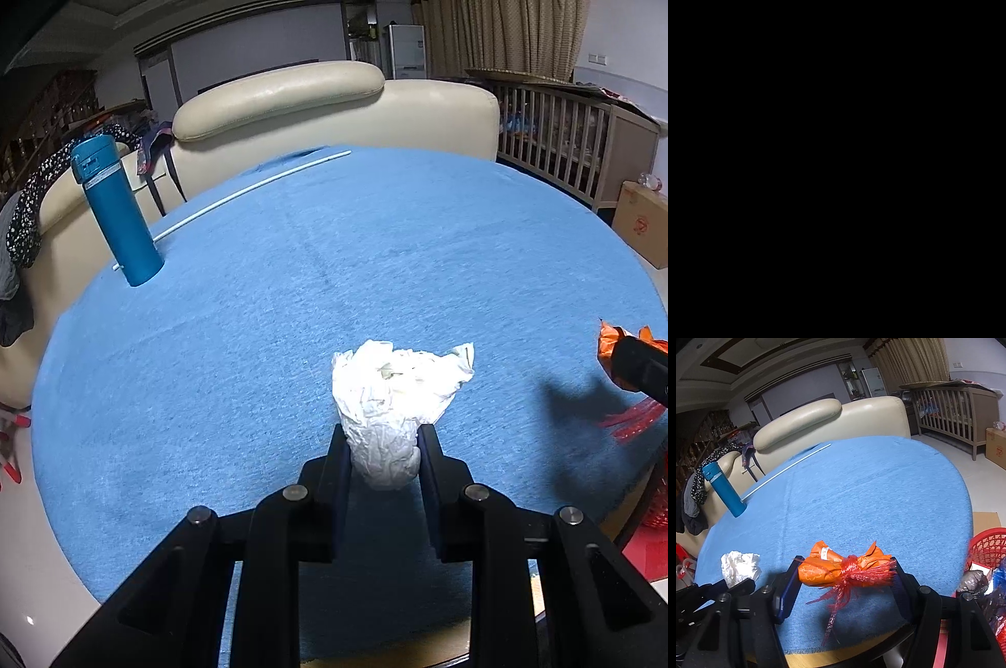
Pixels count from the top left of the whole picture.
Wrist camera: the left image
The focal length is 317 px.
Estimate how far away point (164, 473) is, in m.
0.164
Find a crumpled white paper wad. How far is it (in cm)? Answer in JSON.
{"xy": [397, 397], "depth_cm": 11.2}
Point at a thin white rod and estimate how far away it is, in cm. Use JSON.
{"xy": [252, 187], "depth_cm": 50.5}
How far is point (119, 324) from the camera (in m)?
0.276
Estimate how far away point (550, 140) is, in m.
1.482
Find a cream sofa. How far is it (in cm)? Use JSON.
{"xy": [330, 108], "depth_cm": 55.3}
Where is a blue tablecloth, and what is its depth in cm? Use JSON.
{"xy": [330, 268], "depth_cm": 29.4}
